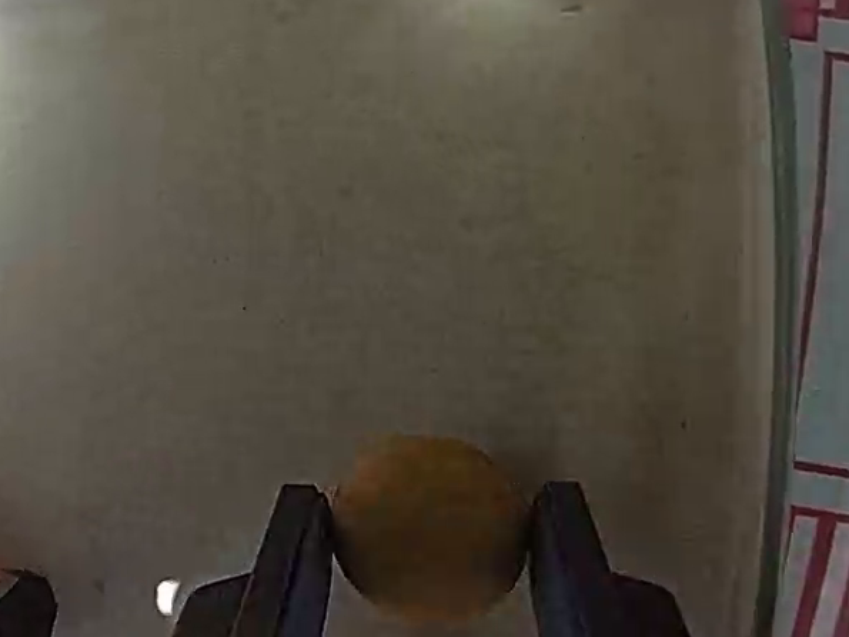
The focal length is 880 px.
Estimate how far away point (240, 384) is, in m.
0.141
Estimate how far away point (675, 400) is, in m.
0.123
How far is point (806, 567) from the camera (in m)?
0.120
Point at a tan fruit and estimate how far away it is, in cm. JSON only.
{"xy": [427, 513], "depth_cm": 11.1}
